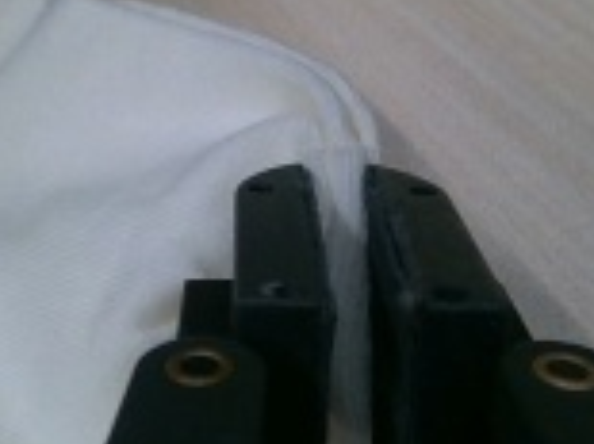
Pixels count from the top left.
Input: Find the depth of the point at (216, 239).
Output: Approximately 97 mm.
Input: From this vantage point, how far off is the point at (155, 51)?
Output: Approximately 121 mm.
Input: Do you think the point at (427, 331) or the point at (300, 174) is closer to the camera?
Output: The point at (427, 331).
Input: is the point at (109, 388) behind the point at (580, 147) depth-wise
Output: No.
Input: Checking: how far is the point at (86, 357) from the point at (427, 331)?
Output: Approximately 41 mm.
